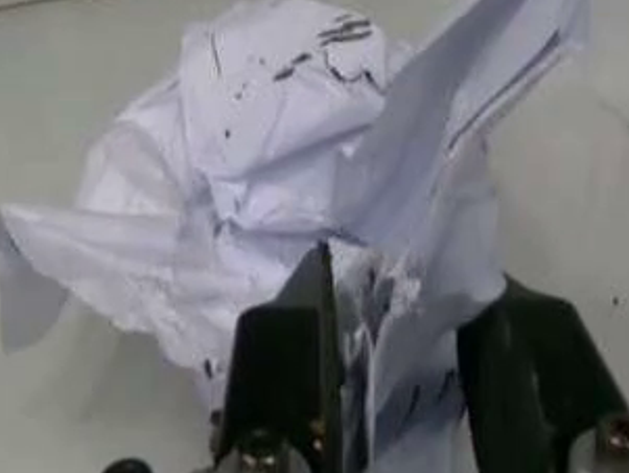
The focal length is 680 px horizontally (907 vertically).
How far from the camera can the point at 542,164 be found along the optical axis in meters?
0.18

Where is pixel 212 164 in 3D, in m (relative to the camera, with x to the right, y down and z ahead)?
(-0.024, -0.013, 0.160)

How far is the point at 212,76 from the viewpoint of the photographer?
16.9 cm

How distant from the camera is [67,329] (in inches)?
7.67

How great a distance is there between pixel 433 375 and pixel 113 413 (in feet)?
0.29

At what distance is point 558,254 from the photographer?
16.3 cm

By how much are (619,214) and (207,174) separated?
3.97 inches

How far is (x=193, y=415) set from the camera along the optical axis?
16.3 centimetres

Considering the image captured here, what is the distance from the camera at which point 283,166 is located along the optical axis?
6.02 inches

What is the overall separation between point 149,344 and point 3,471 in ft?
0.14

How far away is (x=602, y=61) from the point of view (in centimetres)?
20.2

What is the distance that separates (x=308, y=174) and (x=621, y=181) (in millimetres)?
82

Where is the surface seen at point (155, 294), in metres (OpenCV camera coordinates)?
(-0.036, 0.010, 0.153)

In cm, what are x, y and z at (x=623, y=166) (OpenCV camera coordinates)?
(8.1, -1.4, 17.5)

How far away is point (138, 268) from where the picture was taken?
0.513 ft

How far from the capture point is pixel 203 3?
301 mm

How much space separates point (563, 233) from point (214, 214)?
8.6 cm
